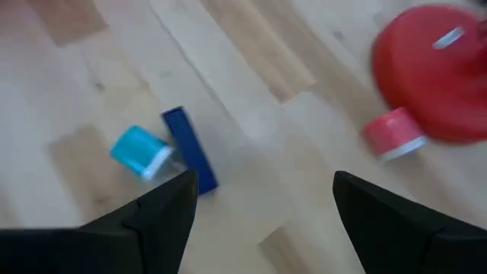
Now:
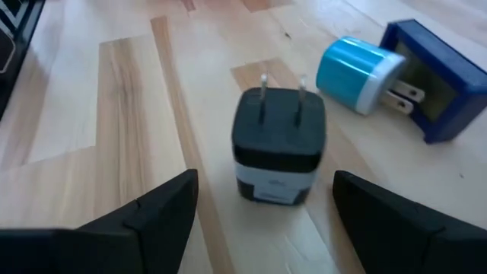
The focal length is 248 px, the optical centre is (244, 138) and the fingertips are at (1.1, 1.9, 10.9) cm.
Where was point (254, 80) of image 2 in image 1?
[69, 156]
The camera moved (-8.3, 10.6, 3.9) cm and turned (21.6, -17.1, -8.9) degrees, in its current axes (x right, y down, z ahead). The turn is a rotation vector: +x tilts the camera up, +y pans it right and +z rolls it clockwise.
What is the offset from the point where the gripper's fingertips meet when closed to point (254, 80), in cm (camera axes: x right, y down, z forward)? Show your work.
Match in image 1: (69, 156)
Lens distortion: small
With the camera's turn undone = (69, 156) rotated by (-21.6, 17.1, 8.9) degrees = (147, 226)
Shift in y = 226 − 80 = 146 px
Pixels from centre = 226 − 138 = 88 px
Depth = (focal length × move down − pixels from centre × move ahead) / shift = (248 × 10.6 − 88 × 3.9) / 146 = (2628.8 − 343.2) / 146 = 2285.6 / 146 = 15.7 cm
Right of the camera = (x − centre x) × depth / focal length = (254 − 244) × 15.7 / 248 = 0.6 cm
Down from the camera = (y − centre y) × depth / focal length = (80 − 138) × 15.7 / 248 = -3.7 cm
From the fingertips = (right, down, depth) − fingertips = (0.6, -3.7, 15.7) − (1.1, 1.9, 10.9) = (-0.5, -5.6, 4.8) cm
Between the fingers? no
